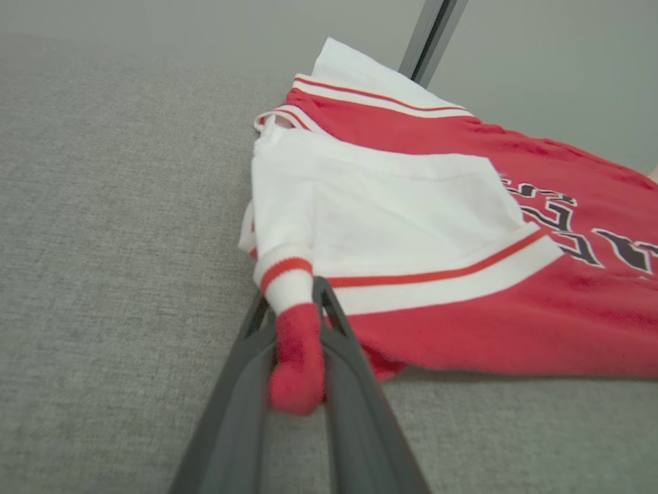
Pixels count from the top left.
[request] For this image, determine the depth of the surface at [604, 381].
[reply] ~14.9 cm
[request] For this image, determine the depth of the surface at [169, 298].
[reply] ~11.9 cm
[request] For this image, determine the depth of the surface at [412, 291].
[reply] ~14.3 cm
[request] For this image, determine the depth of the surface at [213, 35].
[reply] ~59.1 cm
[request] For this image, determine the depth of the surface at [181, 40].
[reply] ~59.2 cm
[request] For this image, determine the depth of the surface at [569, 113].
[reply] ~72.7 cm
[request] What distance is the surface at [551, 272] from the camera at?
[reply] ~17.2 cm
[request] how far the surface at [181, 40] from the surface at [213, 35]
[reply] ~6.0 cm
